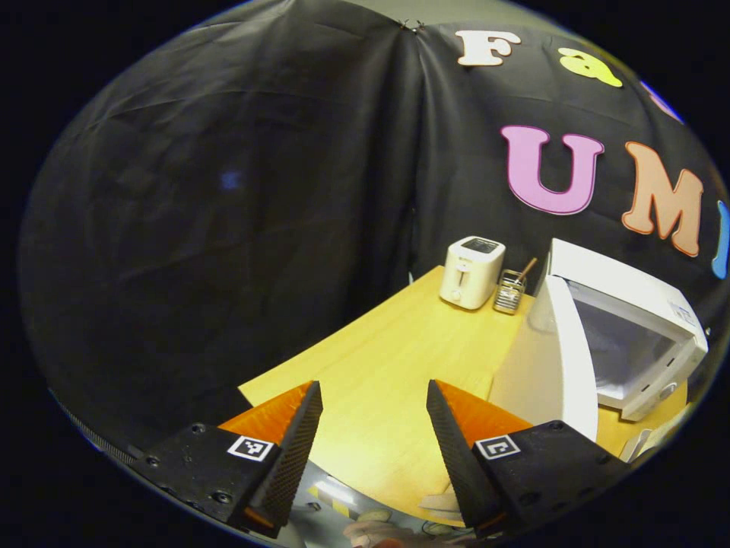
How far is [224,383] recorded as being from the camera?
0.47 meters

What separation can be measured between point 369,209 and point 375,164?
0.16 metres

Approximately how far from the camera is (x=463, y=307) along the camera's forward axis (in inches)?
23.13

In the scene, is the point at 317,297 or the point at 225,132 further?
the point at 317,297

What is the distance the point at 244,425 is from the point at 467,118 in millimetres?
920

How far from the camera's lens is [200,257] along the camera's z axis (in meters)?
0.38

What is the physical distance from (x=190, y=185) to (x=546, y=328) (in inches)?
22.31

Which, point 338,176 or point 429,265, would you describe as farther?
point 429,265

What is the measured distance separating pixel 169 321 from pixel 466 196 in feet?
2.90

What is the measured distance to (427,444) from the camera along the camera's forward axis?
0.26 m

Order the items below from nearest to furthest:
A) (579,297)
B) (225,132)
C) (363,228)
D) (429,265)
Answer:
(579,297), (225,132), (363,228), (429,265)

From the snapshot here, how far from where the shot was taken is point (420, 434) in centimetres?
27.4

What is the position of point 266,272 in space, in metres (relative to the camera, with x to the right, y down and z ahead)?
(-0.213, -0.005, 0.494)

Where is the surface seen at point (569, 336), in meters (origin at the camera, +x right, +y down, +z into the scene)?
(0.180, 0.061, 0.151)

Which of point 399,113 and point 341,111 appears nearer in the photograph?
point 341,111

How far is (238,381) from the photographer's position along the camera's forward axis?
49.7cm

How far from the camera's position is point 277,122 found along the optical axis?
392mm

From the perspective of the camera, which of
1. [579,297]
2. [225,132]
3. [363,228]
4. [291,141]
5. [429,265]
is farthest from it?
[429,265]

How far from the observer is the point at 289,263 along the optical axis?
531 millimetres

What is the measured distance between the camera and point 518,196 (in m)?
0.60

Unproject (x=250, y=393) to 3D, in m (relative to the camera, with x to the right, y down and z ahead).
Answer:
(-0.192, 0.223, 0.324)

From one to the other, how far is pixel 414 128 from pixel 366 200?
33.8cm

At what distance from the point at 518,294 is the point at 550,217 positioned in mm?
286
